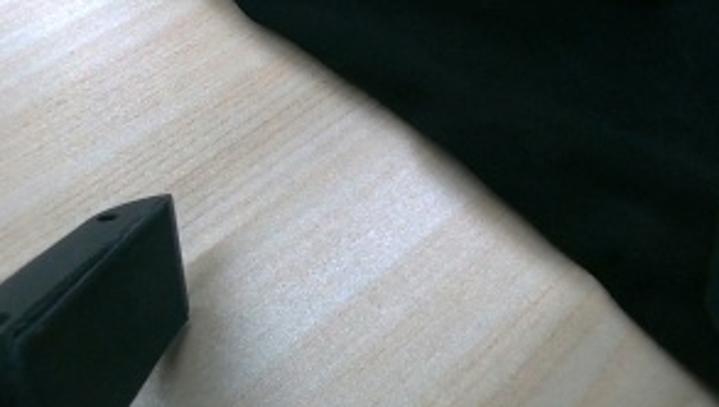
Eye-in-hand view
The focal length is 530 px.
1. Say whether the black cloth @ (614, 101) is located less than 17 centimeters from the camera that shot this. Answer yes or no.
Yes
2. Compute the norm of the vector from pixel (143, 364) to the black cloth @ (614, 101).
Approx. 10.6 centimeters
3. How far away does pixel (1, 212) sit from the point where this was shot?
Approx. 11.4 centimeters
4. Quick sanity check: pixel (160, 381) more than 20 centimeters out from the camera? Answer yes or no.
No
